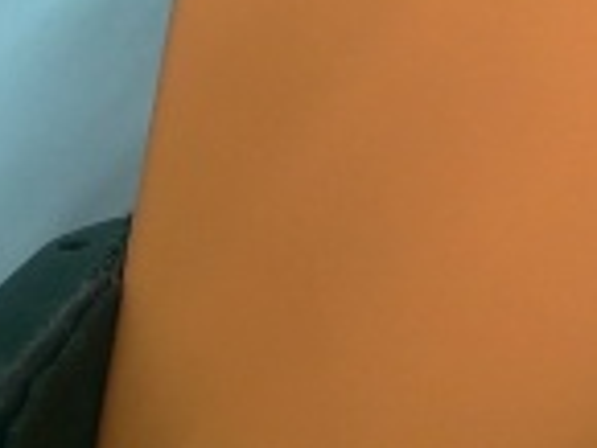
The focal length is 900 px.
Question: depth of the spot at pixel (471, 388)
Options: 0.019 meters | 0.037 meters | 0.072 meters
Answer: 0.072 meters

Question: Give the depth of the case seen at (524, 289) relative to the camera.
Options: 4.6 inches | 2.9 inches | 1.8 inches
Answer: 2.9 inches

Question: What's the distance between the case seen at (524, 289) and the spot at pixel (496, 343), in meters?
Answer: 0.005 meters

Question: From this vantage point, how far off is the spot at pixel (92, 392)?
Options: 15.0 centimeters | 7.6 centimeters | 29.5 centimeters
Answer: 7.6 centimeters

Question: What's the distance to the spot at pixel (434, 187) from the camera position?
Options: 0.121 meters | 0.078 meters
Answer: 0.078 meters

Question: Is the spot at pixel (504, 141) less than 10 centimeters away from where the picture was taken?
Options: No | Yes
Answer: Yes

